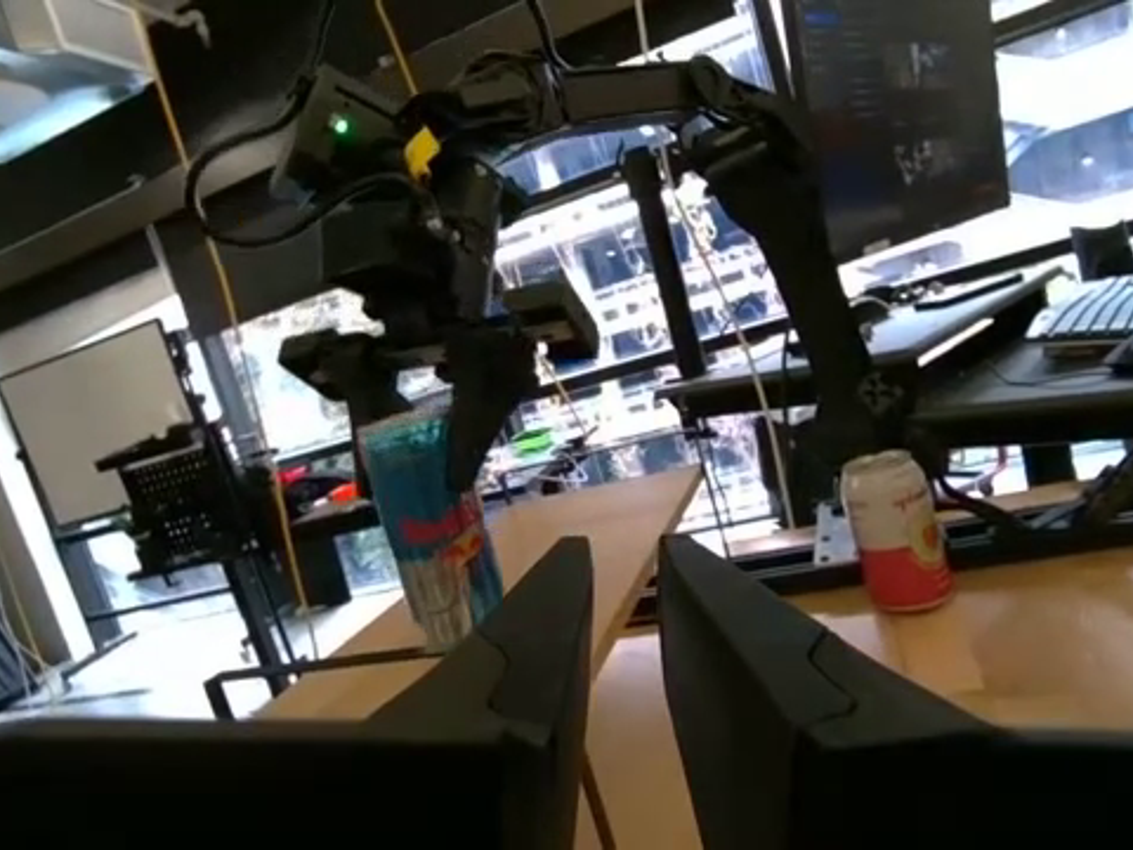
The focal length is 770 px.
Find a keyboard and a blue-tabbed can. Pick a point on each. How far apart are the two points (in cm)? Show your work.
Keyboard: at (1120, 315), depth ≈ 98.3 cm
Blue-tabbed can: at (433, 518), depth ≈ 38.2 cm
Offset across the image ≈ 82.5 cm
Depth offset = 98.3 - 38.2 = 60.1 cm
Distance = sqrt(offset across the image^2 + depth offset^2) = sqrt(82.5^2 + 60.1^2) = 102.1 cm
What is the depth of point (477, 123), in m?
0.449
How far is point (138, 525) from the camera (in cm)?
260.3
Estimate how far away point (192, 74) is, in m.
3.438
